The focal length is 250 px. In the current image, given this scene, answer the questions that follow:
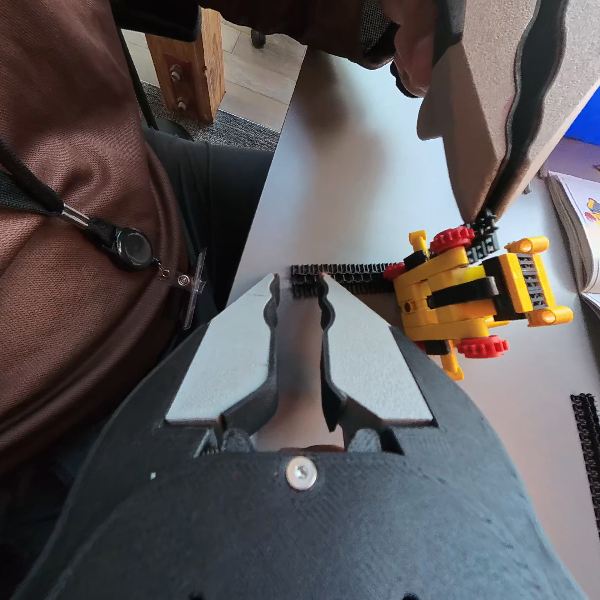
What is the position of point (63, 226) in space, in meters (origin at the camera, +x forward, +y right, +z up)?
(0.148, -0.139, 0.043)

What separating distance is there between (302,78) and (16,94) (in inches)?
7.05

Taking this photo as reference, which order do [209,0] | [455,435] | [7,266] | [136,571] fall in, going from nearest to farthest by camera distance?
1. [136,571]
2. [455,435]
3. [7,266]
4. [209,0]

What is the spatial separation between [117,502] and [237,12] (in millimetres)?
335

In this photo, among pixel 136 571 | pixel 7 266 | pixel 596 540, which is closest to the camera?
pixel 136 571

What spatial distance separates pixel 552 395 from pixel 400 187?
188 millimetres

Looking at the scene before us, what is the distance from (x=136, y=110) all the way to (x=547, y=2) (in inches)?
10.30

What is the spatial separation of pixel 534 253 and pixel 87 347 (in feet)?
0.822

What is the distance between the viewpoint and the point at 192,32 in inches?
10.44

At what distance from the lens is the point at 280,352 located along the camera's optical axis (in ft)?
0.480

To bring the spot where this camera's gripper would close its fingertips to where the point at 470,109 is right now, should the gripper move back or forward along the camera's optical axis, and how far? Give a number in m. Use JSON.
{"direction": "back", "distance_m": 0.058}

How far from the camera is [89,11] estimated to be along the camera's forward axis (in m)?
0.159

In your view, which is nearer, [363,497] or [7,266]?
[363,497]

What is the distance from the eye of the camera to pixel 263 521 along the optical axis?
0.143ft

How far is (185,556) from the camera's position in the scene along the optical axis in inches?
1.56

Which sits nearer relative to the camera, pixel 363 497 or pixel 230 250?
pixel 363 497

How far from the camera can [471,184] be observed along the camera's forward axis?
10.5 centimetres

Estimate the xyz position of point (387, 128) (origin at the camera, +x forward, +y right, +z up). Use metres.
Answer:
(0.210, 0.073, 0.143)

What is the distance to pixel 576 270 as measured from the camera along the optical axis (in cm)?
21.5

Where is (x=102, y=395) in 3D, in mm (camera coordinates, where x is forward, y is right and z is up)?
(196, -154, -74)

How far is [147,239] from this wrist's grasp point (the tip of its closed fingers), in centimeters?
13.1

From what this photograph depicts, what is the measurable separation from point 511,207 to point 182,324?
0.327m

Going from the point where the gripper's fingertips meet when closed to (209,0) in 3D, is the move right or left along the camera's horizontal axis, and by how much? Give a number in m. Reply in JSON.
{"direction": "left", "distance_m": 0.080}

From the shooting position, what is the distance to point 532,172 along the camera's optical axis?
0.102 m

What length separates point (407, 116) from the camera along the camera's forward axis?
21.9cm

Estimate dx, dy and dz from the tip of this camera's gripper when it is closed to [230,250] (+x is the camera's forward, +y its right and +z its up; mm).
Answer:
(179, -91, 52)
